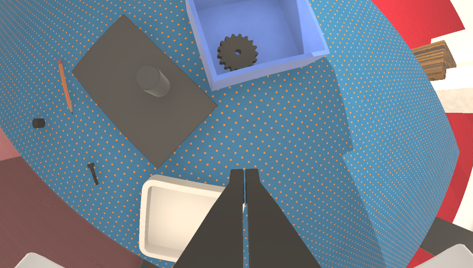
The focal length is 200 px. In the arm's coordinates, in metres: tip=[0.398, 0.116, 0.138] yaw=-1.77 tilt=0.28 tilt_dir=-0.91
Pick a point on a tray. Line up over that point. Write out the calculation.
Tray: at (173, 214)
Spot straight below the gripper: (222, 146)
Error right in the image: about -0.074 m
Error up in the image: about -0.092 m
Image right, in the arm's axes = (cos(yaw), sin(yaw)) = (cos(-1.77), sin(-1.77)) = (-0.198, -0.980)
Image up, in the arm's axes = (-sin(yaw), cos(yaw)) = (0.980, -0.198)
Move = error right * image right + error up * image up = -0.074 * (-0.198, -0.980) + (-0.092) * (0.980, -0.198) = (-0.076, 0.091) m
Goal = tip + move = (0.398, 0.116) + (-0.076, 0.091) = (0.322, 0.207) m
Length of the move = sqrt((-0.076)^2 + 0.091^2) = 0.119 m
Lined up to begin with (within 0.02 m)? 0.119 >= 0.02, so no
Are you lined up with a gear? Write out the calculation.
Gear: at (239, 47)
Spot straight below the gripper: (222, 146)
Error right in the image: about 0.024 m
Error up in the image: about 0.128 m
Image right, in the arm's axes = (cos(yaw), sin(yaw)) = (cos(-1.77), sin(-1.77)) = (-0.198, -0.980)
Image up, in the arm's axes = (-sin(yaw), cos(yaw)) = (0.980, -0.198)
Move = error right * image right + error up * image up = 0.024 * (-0.198, -0.980) + 0.128 * (0.980, -0.198) = (0.121, -0.049) m
Goal = tip + move = (0.398, 0.116) + (0.121, -0.049) = (0.519, 0.067) m
Length of the move = sqrt(0.121^2 + (-0.049)^2) = 0.131 m
Lined up (within 0.02 m)? 0.131 >= 0.02, so no
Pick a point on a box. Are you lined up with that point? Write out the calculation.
Box: at (134, 105)
Spot straight below the gripper: (222, 146)
Error right in the image: about -0.103 m
Error up in the image: about 0.057 m
Image right, in the arm's axes = (cos(yaw), sin(yaw)) = (cos(-1.77), sin(-1.77)) = (-0.198, -0.980)
Image up, in the arm's axes = (-sin(yaw), cos(yaw)) = (0.980, -0.198)
Move = error right * image right + error up * image up = -0.103 * (-0.198, -0.980) + 0.057 * (0.980, -0.198) = (0.076, 0.090) m
Goal = tip + move = (0.398, 0.116) + (0.076, 0.090) = (0.474, 0.206) m
Length of the move = sqrt(0.076^2 + 0.090^2) = 0.118 m
Lined up (within 0.02 m)? 0.118 >= 0.02, so no
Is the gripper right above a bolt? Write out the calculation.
Bolt: at (93, 172)
Spot straight below the gripper: (222, 146)
Error right in the image: about -0.187 m
Error up in the image: about -0.029 m
Image right, in the arm's axes = (cos(yaw), sin(yaw)) = (cos(-1.77), sin(-1.77)) = (-0.198, -0.980)
Image up, in the arm's axes = (-sin(yaw), cos(yaw)) = (0.980, -0.198)
Move = error right * image right + error up * image up = -0.187 * (-0.198, -0.980) + (-0.029) * (0.980, -0.198) = (0.009, 0.189) m
Goal = tip + move = (0.398, 0.116) + (0.009, 0.189) = (0.407, 0.305) m
Length of the move = sqrt(0.009^2 + 0.189^2) = 0.189 m
Lined up (within 0.02 m)? 0.189 >= 0.02, so no
